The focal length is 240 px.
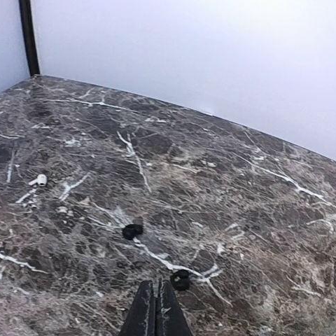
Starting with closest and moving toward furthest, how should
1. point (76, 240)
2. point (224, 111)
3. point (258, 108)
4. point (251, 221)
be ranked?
1. point (76, 240)
2. point (251, 221)
3. point (258, 108)
4. point (224, 111)

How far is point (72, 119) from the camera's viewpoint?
0.49 meters

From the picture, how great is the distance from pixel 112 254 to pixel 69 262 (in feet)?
0.18

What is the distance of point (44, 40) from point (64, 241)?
2.262 feet

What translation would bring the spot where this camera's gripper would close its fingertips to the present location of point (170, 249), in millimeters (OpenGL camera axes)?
(10, -49, -198)

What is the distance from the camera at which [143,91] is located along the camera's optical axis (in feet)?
2.04

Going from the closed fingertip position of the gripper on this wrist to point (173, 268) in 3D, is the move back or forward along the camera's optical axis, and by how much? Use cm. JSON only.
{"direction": "forward", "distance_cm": 17.8}

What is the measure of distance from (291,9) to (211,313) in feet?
1.73

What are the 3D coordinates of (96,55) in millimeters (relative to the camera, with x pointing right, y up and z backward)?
(-198, 320, -610)

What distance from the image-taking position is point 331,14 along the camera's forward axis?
0.33 m

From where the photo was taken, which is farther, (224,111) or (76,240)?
(224,111)

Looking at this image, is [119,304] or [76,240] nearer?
[119,304]

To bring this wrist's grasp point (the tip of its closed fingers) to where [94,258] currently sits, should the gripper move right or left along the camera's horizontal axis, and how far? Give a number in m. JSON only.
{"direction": "left", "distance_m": 0.084}

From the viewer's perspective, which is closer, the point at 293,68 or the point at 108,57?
the point at 293,68

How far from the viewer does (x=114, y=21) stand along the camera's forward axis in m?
0.53

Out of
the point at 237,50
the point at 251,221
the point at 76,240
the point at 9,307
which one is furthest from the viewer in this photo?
the point at 237,50

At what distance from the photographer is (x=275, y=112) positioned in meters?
0.51

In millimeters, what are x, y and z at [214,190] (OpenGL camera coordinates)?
(73, -36, -372)

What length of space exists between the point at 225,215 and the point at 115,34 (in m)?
0.51

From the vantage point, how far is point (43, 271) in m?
0.24

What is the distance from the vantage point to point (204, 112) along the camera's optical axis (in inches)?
23.13

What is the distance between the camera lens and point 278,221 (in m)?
0.34

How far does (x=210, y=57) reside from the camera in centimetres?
49.7

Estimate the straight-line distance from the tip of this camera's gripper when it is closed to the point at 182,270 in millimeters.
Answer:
183

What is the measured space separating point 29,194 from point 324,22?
2.035 feet

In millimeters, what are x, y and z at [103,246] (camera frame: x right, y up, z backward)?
(-80, -98, -283)

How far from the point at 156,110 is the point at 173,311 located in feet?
1.66
